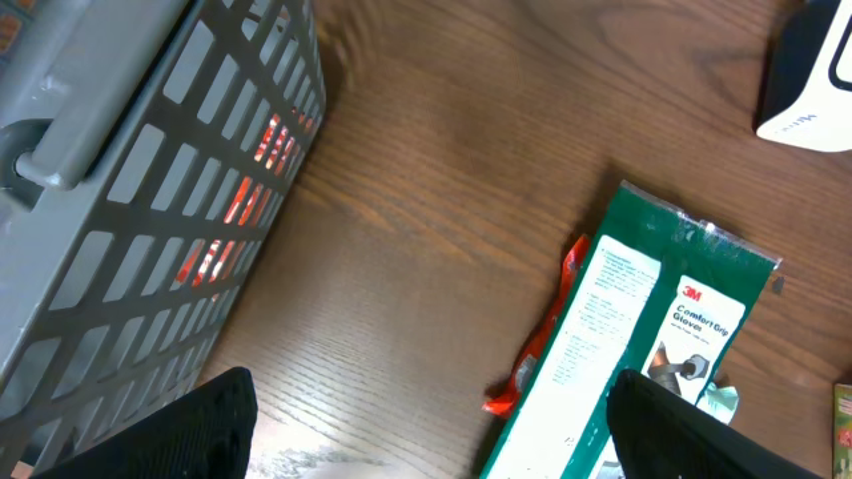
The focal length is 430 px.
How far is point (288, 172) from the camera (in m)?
0.300
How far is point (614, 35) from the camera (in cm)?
39.0
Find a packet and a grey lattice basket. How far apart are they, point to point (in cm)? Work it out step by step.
Packet: pixel (672, 278), depth ~ 32.9 cm
Grey lattice basket: pixel (131, 237), depth ~ 14.9 cm
Gap in the image plane ~ 29.2 cm
Depth gap = 32.9 - 14.9 = 18.0 cm
Distance = sqrt(gap in the image plane**2 + depth gap**2) = sqrt(29.2**2 + 18.0**2) = 34.3 cm
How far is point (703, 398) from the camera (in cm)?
34.6
